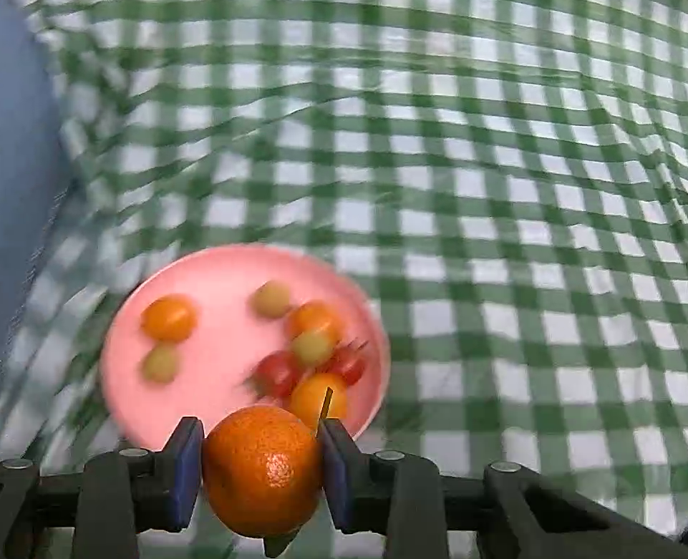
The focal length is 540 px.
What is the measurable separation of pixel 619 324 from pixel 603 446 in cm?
13.0

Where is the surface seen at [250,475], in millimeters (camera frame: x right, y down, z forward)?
(-21, 46, 117)

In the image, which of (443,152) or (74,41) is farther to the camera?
(443,152)

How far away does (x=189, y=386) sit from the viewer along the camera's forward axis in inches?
14.04

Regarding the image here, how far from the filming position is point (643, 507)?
333 mm

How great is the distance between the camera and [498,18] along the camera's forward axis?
629mm

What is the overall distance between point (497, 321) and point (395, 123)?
0.889ft

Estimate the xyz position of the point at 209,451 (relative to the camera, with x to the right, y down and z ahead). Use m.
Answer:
(-0.033, 0.043, 0.124)

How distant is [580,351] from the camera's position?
0.425 meters

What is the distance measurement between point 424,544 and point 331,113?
56.2 centimetres

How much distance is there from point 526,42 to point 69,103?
567mm

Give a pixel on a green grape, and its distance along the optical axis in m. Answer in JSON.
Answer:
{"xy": [162, 362], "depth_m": 0.350}

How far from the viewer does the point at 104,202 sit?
418mm

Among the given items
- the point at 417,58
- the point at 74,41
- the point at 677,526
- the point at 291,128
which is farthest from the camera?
the point at 417,58

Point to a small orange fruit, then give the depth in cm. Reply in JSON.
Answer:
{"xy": [169, 319], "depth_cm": 36.5}

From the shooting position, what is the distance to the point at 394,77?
0.630 metres

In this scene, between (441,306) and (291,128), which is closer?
(441,306)

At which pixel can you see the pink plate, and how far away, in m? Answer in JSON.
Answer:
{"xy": [207, 353], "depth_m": 0.377}

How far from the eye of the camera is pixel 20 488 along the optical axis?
0.247 ft

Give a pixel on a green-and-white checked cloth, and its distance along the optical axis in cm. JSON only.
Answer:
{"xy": [457, 110], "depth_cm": 61.9}

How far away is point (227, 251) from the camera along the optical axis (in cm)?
41.9
